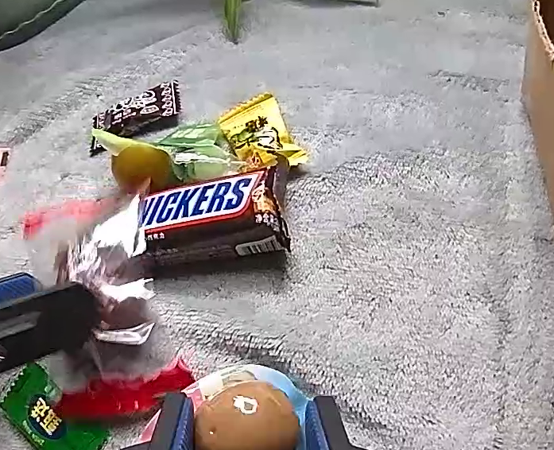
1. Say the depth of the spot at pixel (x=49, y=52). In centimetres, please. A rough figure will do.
I'd estimate 32 cm.
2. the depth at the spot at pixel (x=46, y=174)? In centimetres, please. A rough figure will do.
Maybe 24 cm.
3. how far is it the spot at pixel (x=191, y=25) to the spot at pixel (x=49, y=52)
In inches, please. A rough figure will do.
Somewhere around 5 in.
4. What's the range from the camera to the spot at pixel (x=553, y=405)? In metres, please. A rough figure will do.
Roughly 0.13 m.
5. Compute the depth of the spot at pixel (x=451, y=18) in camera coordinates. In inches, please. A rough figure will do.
10 in, roughly.
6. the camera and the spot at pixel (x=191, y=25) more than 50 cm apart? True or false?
false
